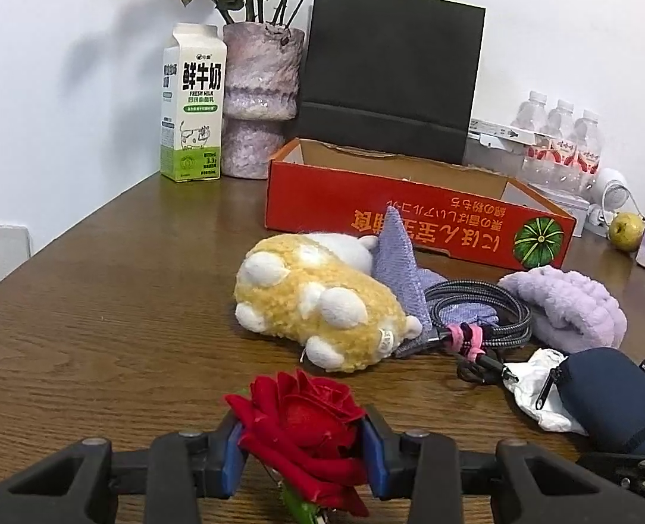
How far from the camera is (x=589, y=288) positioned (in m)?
0.28

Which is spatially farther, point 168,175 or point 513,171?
point 513,171

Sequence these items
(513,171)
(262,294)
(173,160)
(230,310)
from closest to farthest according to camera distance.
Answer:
1. (262,294)
2. (230,310)
3. (173,160)
4. (513,171)

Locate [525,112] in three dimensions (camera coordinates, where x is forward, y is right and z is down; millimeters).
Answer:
(718, 367, -278)

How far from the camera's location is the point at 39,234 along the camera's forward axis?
2.650 feet

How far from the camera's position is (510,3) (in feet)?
2.14

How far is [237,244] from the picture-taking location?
0.40 meters

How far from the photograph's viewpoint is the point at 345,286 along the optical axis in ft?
0.73

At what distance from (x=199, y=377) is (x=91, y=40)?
74.9cm

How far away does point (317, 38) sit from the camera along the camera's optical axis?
1.949 feet

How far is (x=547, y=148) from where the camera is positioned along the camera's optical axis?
2.288 feet

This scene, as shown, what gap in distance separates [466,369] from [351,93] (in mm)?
492

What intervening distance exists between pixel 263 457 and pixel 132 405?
10.6 cm

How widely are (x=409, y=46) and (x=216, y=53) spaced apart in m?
0.28

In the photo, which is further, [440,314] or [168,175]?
[168,175]

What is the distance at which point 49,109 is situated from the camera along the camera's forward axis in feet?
2.34

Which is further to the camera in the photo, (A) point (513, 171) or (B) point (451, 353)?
(A) point (513, 171)

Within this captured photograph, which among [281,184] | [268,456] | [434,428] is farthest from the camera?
[281,184]

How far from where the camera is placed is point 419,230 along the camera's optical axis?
43.6 cm

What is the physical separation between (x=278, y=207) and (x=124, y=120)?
48.1 centimetres

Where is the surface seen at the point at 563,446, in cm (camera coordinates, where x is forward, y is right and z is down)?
(19.6, 13.0, 9.4)

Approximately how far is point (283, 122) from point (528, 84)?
453 millimetres

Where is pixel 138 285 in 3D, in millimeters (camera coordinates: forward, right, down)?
(305, -134, 16)
